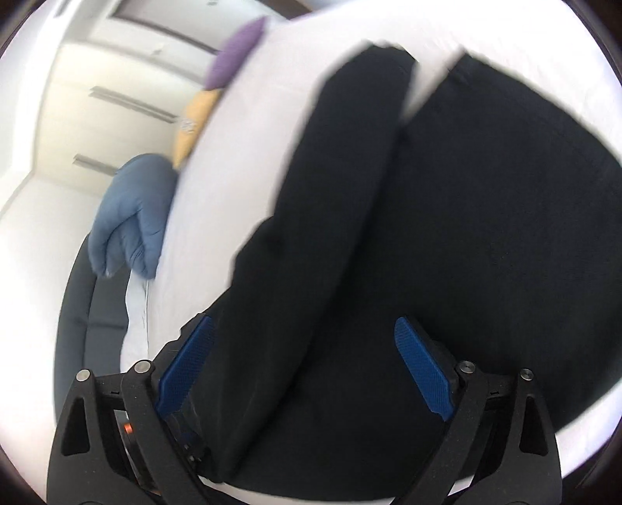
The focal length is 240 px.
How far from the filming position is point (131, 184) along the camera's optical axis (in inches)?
34.51

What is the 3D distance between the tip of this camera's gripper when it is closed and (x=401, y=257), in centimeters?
6.9

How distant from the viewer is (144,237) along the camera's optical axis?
33.68 inches

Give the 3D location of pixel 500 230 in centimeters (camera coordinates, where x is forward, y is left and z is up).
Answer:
(9.5, -10.3, 1.4)

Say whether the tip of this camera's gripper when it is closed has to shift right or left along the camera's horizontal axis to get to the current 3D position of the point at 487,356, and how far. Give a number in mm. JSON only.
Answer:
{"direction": "right", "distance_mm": 90}

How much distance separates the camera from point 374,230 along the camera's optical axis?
156mm

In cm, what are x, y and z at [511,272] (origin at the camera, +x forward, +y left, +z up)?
(8.7, -10.3, -0.8)

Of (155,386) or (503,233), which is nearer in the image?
(155,386)

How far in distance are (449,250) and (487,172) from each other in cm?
5.4

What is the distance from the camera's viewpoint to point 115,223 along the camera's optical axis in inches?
30.89

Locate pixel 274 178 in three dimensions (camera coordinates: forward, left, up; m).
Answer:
(0.315, 0.043, 0.109)

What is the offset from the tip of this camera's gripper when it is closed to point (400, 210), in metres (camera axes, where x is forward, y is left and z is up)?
(0.014, -0.060, 0.066)

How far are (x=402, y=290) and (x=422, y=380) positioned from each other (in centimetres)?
6.2

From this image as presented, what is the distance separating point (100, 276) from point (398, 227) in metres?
1.365

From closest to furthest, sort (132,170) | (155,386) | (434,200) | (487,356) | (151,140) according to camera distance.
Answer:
(155,386), (487,356), (434,200), (132,170), (151,140)

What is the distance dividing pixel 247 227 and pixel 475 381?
0.334 metres

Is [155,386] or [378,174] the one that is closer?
[155,386]

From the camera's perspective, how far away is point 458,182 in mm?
116

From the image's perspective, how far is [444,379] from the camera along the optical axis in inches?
2.60

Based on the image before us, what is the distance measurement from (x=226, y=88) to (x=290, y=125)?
31.04 inches

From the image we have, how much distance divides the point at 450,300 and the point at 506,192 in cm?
6.9

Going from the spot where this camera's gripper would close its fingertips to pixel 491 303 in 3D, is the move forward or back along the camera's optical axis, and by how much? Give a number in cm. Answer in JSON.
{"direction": "back", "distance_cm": 3.6}

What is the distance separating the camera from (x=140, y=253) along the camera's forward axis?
2.993 ft

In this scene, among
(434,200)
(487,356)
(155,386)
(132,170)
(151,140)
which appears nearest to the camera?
(155,386)

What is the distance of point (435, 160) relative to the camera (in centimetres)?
12.9

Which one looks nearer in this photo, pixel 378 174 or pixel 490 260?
pixel 490 260

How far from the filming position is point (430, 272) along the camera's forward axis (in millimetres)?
125
